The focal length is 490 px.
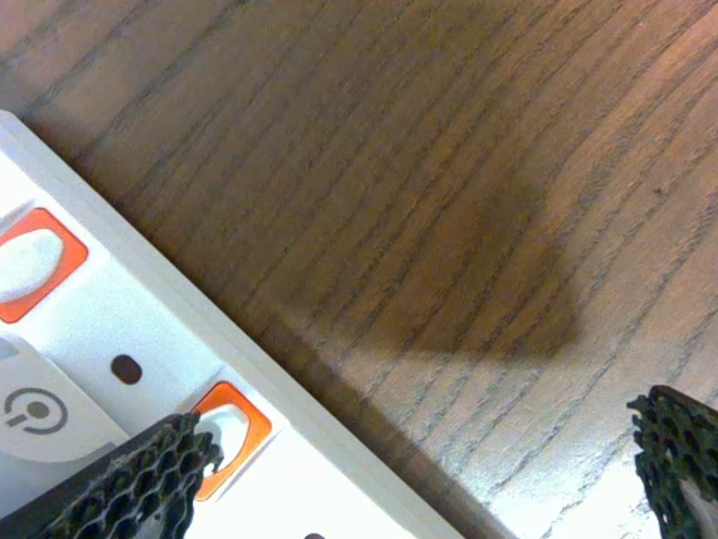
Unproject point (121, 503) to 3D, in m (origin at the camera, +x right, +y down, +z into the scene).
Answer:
(-0.034, 0.034, 0.073)

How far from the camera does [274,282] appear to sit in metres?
0.12

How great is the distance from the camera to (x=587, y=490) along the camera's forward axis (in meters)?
0.12

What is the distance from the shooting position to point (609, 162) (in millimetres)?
105

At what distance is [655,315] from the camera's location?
10.8cm

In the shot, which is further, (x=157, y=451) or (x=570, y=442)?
(x=570, y=442)

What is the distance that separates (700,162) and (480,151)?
49mm

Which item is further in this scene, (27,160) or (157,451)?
(27,160)

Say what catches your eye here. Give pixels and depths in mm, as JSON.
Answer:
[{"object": "socket", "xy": [12, 375], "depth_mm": 84}]

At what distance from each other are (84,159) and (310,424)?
0.09 m

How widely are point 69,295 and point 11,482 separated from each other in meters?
0.04

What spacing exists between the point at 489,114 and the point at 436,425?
75mm

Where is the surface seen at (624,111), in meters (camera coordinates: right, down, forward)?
(0.059, -0.035, 0.103)

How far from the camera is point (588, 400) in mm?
112

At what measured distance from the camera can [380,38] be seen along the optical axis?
0.11 m

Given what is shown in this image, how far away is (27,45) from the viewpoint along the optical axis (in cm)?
12.4

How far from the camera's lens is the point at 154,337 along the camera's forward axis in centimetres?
10.5
